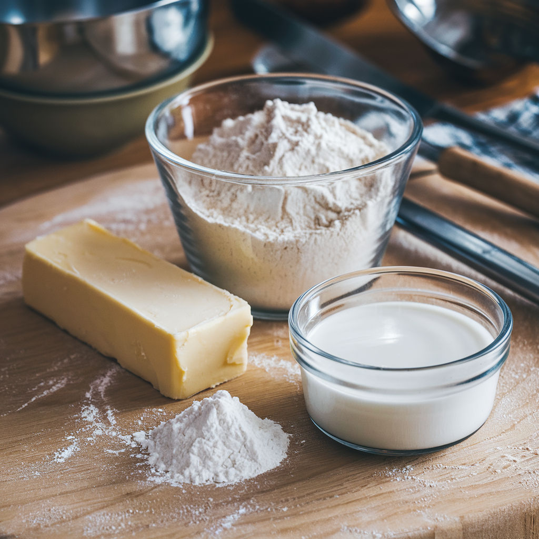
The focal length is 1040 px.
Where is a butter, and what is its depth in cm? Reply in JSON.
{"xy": [137, 308], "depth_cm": 50.9}
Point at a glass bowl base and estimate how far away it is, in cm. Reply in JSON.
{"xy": [393, 450], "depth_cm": 45.8}
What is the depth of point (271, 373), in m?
0.522
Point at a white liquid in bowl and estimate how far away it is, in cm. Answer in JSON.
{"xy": [400, 351], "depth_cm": 47.4}
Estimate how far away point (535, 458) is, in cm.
45.9
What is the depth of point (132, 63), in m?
0.710
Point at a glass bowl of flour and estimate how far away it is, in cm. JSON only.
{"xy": [282, 180], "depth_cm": 51.3}
